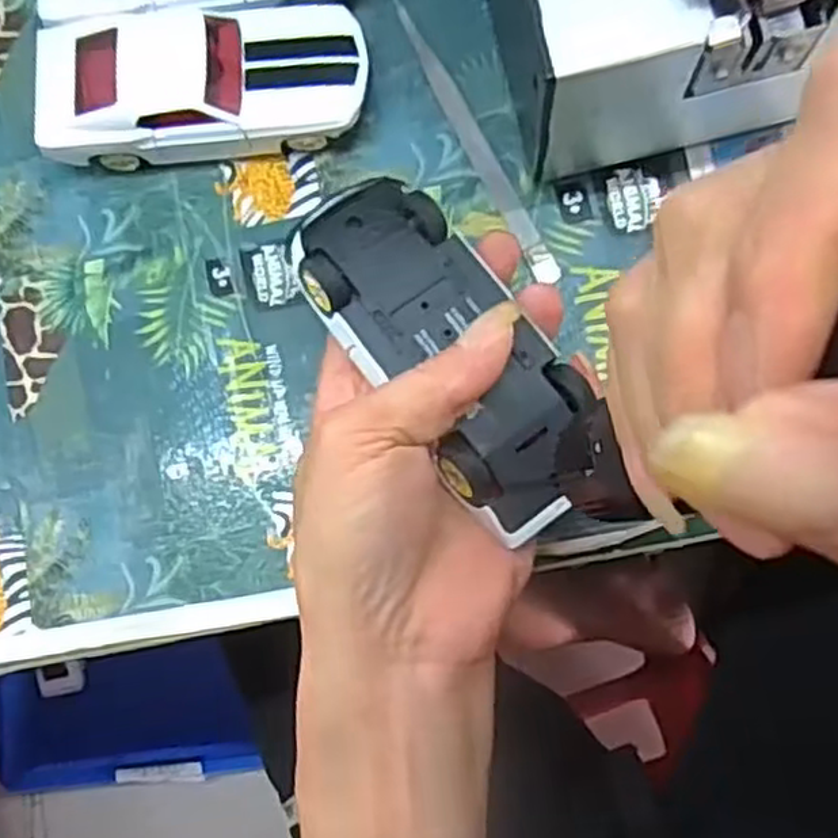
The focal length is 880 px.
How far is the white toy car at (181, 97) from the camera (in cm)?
34.4
